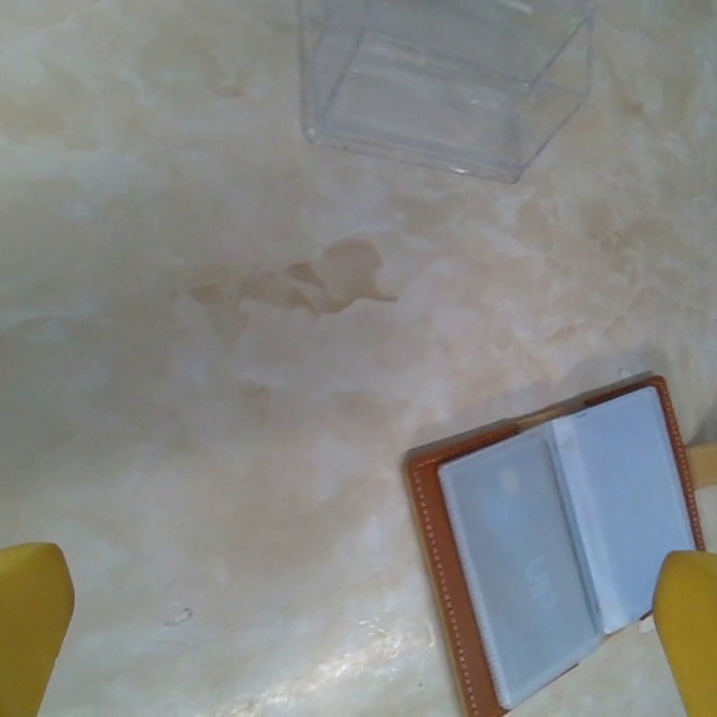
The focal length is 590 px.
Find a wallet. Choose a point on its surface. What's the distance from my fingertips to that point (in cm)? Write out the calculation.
Where the fingertips would meet: at (362, 578), depth ≈ 9.4 cm
Wallet: at (551, 511), depth ≈ 24.5 cm
Ahead = object depth − fingertip depth = 24.5 − 9.4 = 15.1 cm
Right of the fingertips ≈ 8.1 cm
Down from the fingertips ≈ 2.8 cm
Straight-line distance = √(ahead² + right² + down²) = √(15.1² + 8.1² + 2.8²) = 17.4 cm
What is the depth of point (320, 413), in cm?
21.1
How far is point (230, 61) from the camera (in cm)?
21.2
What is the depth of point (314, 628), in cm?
19.9
